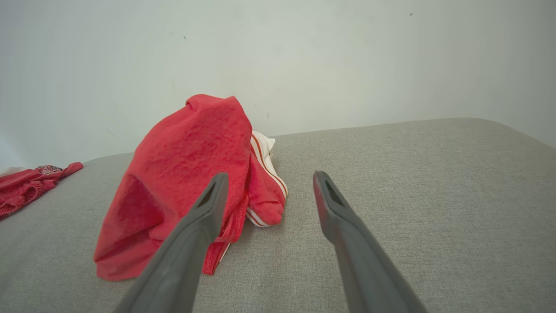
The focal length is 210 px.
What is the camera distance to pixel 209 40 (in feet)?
1.85

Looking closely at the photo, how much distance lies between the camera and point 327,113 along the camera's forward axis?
617mm

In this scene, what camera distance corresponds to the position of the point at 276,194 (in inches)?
9.49

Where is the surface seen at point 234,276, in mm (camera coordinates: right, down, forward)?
(-43, 99, 202)

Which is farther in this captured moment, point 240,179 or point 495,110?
point 495,110

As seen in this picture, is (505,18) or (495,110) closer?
(505,18)

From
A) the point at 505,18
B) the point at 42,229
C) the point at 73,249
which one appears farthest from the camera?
the point at 505,18

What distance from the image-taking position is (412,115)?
0.58 m

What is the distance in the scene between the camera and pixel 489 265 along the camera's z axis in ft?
0.55

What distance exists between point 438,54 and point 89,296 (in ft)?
2.57

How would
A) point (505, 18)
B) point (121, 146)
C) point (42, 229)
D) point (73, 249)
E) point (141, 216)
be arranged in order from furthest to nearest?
point (121, 146) → point (505, 18) → point (42, 229) → point (73, 249) → point (141, 216)

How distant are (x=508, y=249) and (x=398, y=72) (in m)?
0.50

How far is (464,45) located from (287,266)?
66.0 centimetres

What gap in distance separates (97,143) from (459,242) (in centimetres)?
104.6

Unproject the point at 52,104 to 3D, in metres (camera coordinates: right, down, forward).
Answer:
(-0.812, -0.248, 0.720)

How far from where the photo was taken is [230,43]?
561 mm

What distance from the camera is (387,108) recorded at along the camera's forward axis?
58.7 centimetres

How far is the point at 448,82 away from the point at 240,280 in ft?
2.21

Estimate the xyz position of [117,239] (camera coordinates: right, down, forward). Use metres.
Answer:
(-0.158, 0.065, 0.204)

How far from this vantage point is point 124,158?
1.687ft

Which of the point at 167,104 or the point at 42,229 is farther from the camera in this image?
the point at 167,104

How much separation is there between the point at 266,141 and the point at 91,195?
337 mm

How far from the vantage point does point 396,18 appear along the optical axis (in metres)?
0.49
